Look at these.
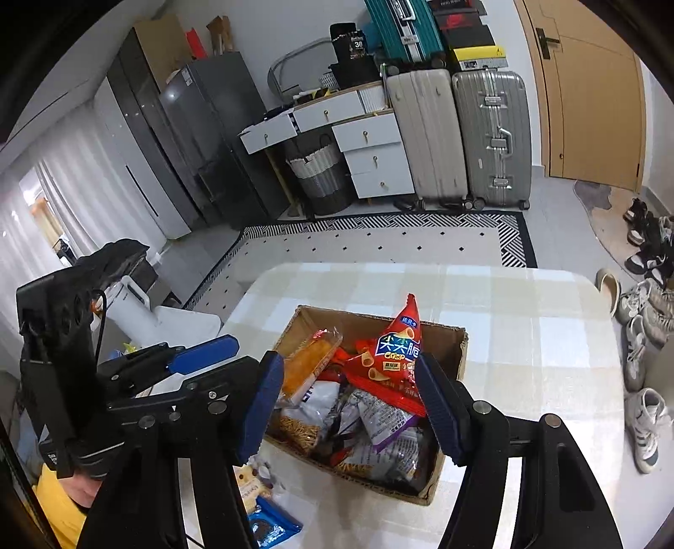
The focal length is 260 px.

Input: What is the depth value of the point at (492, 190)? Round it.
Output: 4 feet
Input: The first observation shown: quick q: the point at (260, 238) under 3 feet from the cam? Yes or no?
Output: no
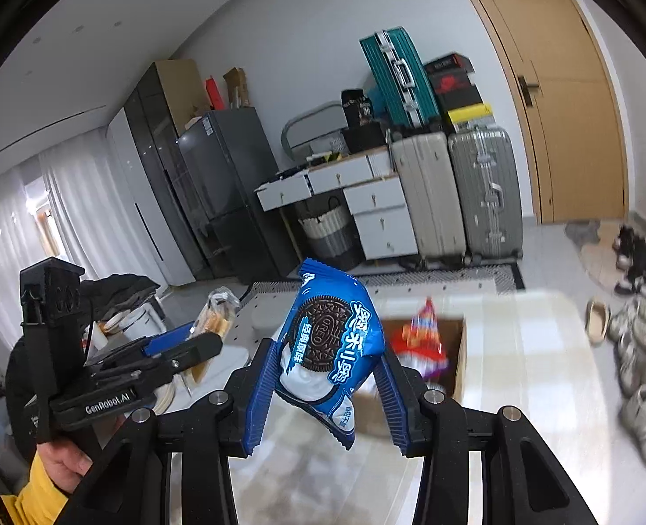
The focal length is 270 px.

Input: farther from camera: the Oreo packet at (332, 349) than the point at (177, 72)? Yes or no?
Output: no
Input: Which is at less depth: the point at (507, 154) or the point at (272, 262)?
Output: the point at (507, 154)
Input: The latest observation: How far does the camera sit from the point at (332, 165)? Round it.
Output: 5 feet
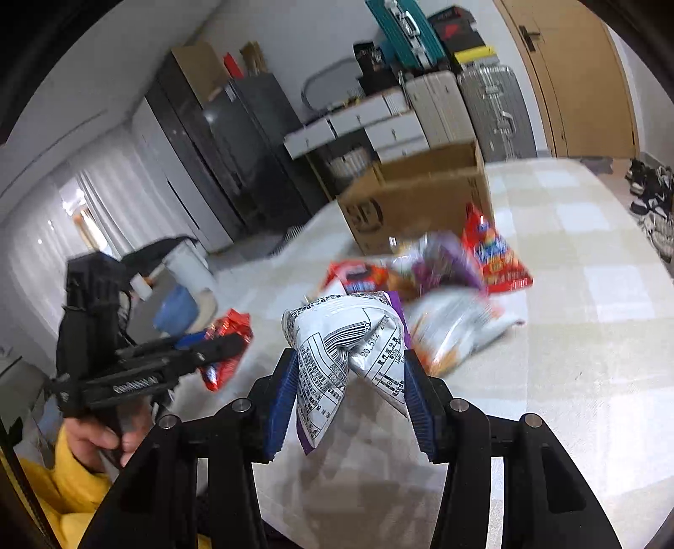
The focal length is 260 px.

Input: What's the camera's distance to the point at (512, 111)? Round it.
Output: 3 feet
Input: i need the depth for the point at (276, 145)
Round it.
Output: 6 feet
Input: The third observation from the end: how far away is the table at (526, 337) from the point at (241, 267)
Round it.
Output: 6 feet
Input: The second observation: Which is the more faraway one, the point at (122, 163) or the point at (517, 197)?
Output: the point at (122, 163)
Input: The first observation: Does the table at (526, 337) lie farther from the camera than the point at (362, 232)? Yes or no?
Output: no
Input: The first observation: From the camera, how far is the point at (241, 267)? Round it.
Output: 6 feet
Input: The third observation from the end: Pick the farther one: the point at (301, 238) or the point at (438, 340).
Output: the point at (301, 238)
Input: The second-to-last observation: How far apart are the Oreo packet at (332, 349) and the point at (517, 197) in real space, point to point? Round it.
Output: 6 feet
